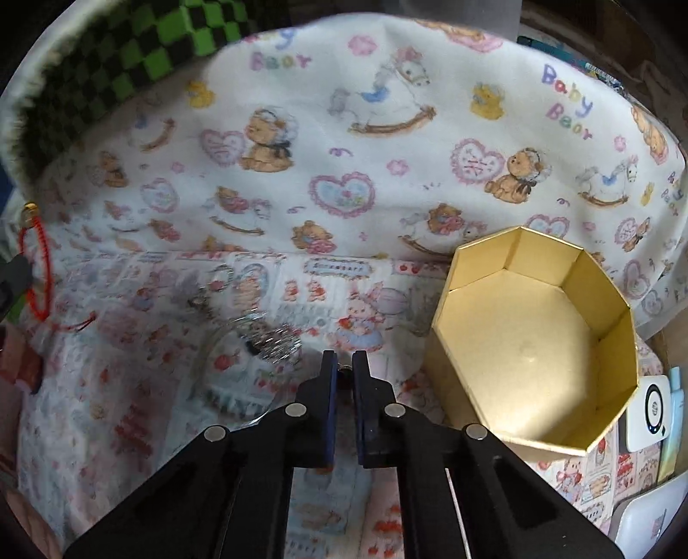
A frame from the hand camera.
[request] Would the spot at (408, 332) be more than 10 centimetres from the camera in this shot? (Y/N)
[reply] Y.
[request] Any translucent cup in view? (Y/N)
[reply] N.
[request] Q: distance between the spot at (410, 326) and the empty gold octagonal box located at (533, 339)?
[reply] The spot at (410, 326) and the empty gold octagonal box located at (533, 339) are 7.9 centimetres apart.
